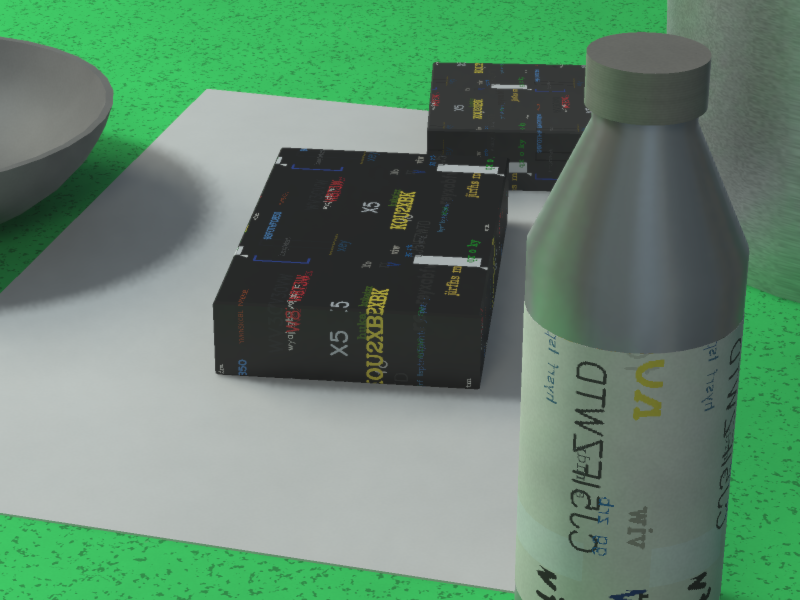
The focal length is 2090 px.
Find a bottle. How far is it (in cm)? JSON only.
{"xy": [631, 342], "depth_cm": 50.6}
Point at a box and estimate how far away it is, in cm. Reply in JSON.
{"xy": [509, 116], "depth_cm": 85.1}
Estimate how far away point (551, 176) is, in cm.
84.4
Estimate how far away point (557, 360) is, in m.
0.52
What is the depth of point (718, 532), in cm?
54.5
